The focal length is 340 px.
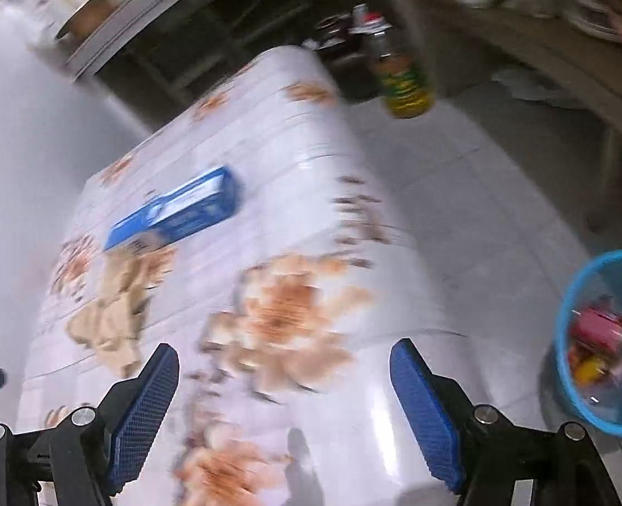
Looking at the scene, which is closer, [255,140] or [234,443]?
[234,443]

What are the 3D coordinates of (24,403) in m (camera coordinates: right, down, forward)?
(-0.426, 0.227, 0.339)

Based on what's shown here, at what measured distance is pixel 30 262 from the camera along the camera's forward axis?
0.514 meters

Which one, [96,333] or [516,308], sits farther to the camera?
[516,308]

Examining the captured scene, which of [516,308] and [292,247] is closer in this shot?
[292,247]

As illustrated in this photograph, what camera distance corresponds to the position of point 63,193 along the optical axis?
2.187 feet

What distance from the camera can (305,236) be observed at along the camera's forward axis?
26.7cm

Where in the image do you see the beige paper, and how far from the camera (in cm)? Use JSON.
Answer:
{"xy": [114, 317], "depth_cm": 31.2}

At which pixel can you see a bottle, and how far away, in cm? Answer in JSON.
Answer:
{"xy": [402, 78], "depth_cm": 88.6}

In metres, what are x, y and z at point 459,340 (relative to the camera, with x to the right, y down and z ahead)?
(0.097, 0.055, 0.202)

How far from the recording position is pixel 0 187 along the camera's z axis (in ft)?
1.578

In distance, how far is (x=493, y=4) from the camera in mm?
510

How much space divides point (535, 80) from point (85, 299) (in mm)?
1205

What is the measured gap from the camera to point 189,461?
20.4 centimetres

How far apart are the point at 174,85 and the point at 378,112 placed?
95.6 centimetres

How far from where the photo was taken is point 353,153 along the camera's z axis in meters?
0.329

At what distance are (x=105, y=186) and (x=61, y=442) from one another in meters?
0.709

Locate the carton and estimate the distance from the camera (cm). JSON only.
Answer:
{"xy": [175, 214], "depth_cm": 33.2}

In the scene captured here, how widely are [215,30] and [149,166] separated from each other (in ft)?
3.064

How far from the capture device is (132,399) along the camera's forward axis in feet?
0.244
